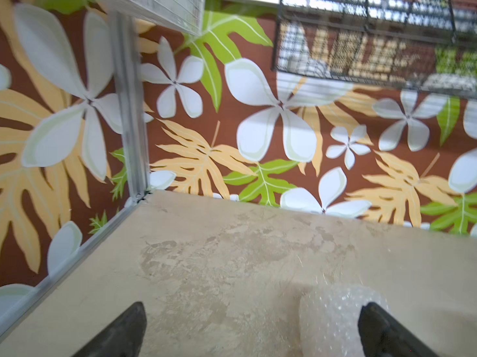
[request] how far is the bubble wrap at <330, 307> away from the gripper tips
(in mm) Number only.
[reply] 153
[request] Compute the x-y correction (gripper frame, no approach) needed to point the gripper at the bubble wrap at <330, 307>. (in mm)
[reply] right: 75, down: 105
